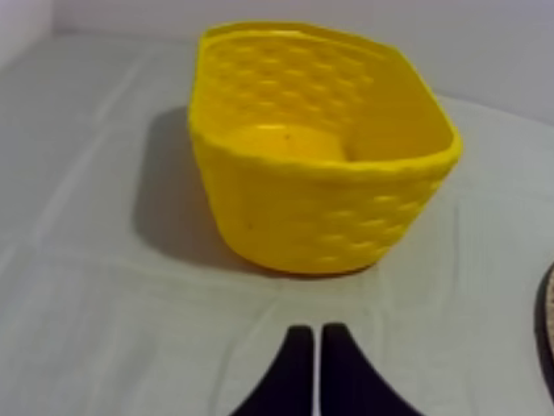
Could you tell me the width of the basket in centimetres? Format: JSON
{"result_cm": 17.9}
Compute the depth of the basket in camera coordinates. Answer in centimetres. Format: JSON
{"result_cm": 31.0}
